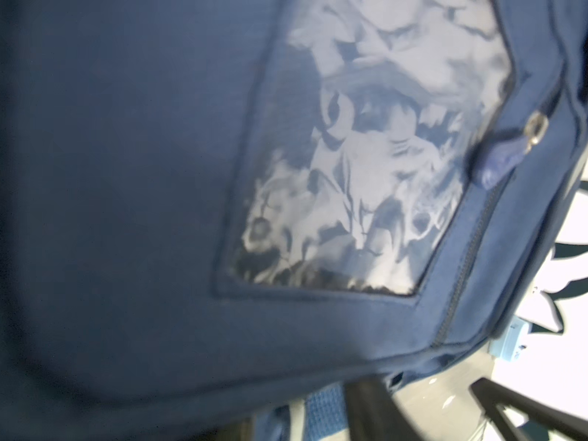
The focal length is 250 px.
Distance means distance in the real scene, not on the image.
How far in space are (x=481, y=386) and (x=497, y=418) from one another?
15mm

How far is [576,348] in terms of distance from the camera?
1.743ft

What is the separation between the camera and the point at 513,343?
487 mm

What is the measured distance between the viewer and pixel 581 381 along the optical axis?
20.53 inches

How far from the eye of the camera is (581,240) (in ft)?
1.771

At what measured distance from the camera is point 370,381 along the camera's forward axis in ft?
0.241

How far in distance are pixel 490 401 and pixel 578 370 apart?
0.641m

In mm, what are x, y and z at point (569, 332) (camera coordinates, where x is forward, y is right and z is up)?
(542, 605, -230)

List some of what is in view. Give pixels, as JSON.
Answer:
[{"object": "clear window", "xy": [376, 153]}]

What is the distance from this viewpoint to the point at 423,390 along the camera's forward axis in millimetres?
333

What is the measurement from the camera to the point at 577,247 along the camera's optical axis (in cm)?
54.4

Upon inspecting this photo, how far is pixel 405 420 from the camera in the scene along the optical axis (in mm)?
66

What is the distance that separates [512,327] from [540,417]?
1.510 feet

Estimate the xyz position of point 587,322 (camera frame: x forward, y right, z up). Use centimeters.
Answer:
(52.2, 62.4, -20.2)
